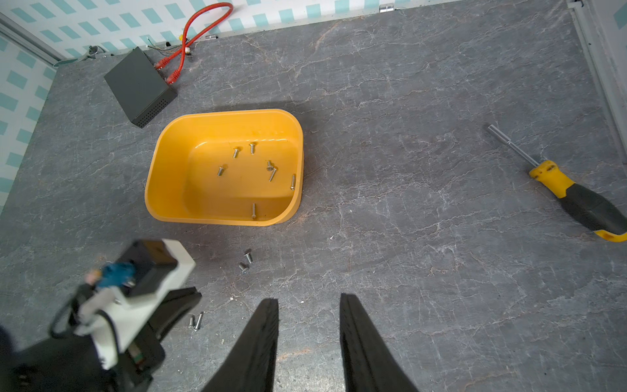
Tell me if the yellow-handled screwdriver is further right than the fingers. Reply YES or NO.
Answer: YES
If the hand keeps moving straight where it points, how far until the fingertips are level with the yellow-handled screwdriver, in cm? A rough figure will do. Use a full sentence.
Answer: The remaining forward travel before the fingers are even with the yellow-handled screwdriver is 20cm.
